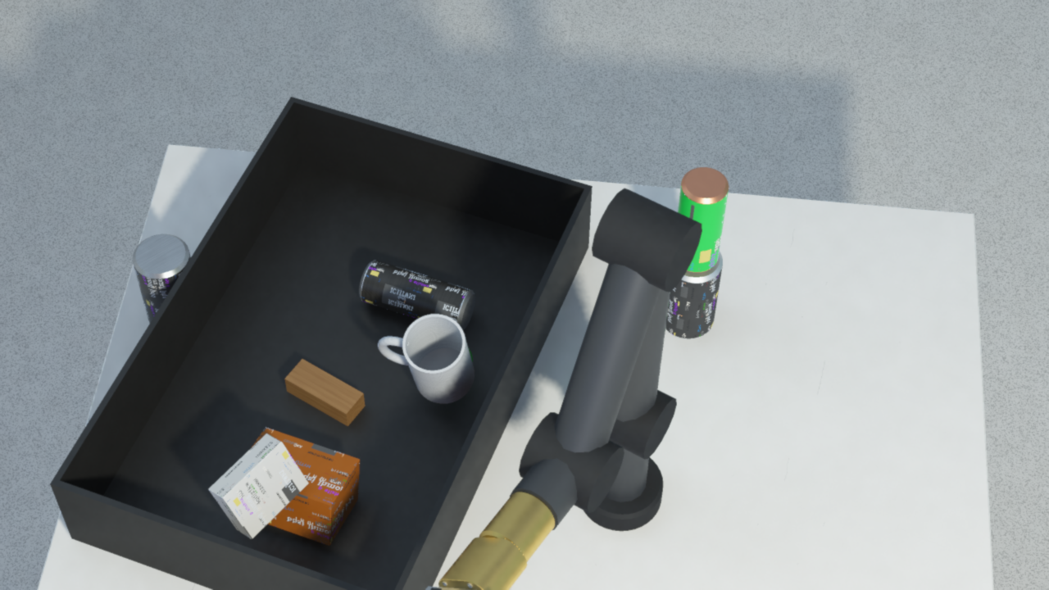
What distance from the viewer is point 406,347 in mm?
2047

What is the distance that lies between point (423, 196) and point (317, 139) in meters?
0.15

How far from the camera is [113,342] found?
7.242 ft

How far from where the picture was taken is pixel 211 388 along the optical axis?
2165mm

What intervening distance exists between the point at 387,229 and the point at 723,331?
1.453ft

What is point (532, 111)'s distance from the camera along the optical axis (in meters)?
3.46

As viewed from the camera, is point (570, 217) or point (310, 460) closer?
point (310, 460)

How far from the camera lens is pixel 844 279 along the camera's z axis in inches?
89.44

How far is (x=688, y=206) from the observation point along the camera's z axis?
2.03 m

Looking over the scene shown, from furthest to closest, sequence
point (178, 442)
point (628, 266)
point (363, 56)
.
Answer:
point (363, 56) → point (178, 442) → point (628, 266)

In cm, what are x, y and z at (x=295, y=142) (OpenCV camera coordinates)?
(-29.1, -19.4, 232.7)

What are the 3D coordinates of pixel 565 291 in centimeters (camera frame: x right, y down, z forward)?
(5.1, -0.5, 224.1)

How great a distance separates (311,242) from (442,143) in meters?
0.21

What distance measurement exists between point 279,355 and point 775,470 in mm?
604

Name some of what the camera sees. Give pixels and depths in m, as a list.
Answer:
- box [258,486]: 1.941 m
- can [706,210]: 2.026 m

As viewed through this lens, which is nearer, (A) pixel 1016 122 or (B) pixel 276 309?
(B) pixel 276 309

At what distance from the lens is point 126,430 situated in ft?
6.84

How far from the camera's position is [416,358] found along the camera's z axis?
2120mm
